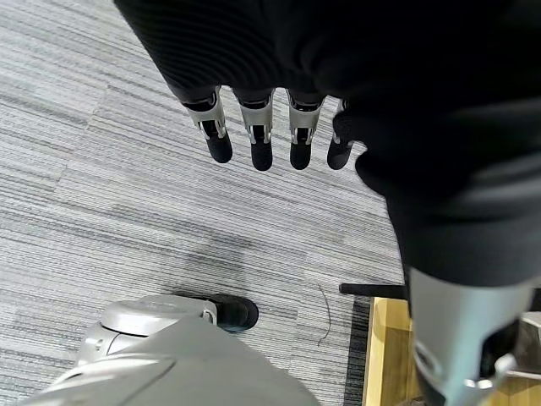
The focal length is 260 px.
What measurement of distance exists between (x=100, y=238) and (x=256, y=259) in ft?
1.098

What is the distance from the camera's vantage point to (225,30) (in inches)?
2.68

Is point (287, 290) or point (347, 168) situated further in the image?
point (347, 168)

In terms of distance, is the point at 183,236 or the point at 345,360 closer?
the point at 183,236

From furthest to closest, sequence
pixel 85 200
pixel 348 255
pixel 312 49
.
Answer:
1. pixel 348 255
2. pixel 85 200
3. pixel 312 49

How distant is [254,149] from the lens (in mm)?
193

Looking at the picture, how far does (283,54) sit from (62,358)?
2.169ft

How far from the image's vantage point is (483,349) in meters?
0.066

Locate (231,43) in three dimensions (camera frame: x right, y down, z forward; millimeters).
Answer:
(-12, -47, 72)

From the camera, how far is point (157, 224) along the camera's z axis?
0.589m

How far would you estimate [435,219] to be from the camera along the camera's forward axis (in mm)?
55

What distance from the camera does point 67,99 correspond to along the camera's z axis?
591mm

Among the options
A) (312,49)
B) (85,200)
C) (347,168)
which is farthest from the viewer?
(347,168)

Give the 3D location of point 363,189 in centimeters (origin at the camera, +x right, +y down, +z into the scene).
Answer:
(25.9, -8.5, 79.2)

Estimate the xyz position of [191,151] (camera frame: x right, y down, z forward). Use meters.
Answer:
(-0.208, -0.163, 0.649)

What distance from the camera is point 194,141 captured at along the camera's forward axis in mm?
658

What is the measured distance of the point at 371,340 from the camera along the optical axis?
578mm

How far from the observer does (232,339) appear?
0.776 ft

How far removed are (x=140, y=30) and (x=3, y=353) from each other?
0.671 meters

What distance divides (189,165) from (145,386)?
57.3 centimetres

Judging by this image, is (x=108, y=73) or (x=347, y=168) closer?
(x=108, y=73)

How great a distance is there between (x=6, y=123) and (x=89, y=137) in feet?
0.511

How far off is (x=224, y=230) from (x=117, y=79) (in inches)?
17.32
